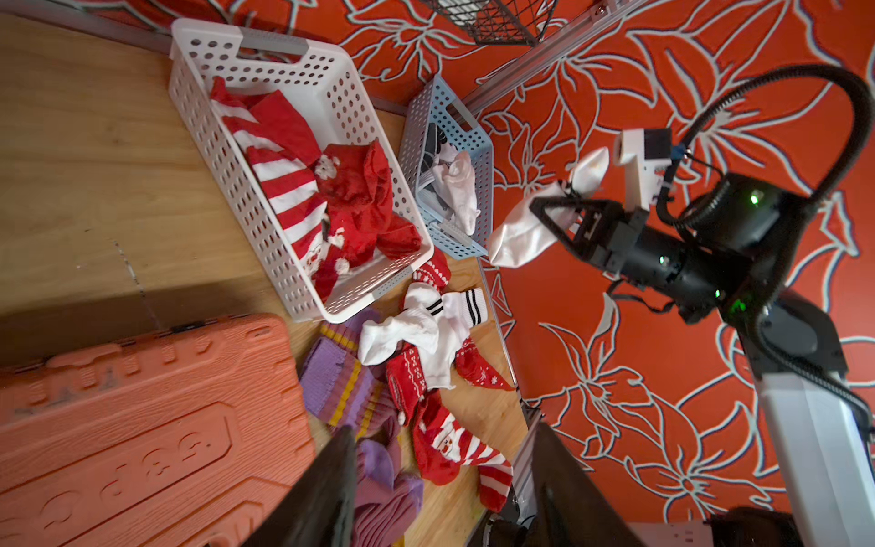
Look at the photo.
By how much, and which way, is the striped Santa sock at (448, 449) off to the side of the gripper (cm)? Reply in plain English.
Roughly 0.9 cm to the right for the striped Santa sock at (448, 449).
Approach-axis distance from fingertips to the striped Santa sock at (448, 449), please. Give it in cm. Tell me briefly.
Something like 23.3 cm.
